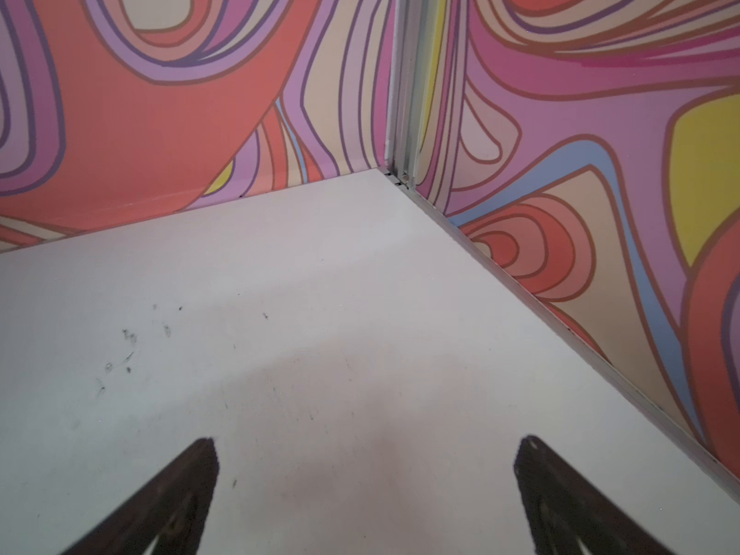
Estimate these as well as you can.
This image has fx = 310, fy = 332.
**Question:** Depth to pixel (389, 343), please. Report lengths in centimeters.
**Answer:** 24.0 cm

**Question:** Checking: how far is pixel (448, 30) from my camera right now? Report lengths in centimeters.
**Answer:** 34.9 cm

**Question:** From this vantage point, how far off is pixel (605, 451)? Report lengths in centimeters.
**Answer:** 19.2 cm

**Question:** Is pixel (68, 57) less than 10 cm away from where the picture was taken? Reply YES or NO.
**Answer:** NO

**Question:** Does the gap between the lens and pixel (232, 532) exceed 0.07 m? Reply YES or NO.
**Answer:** YES

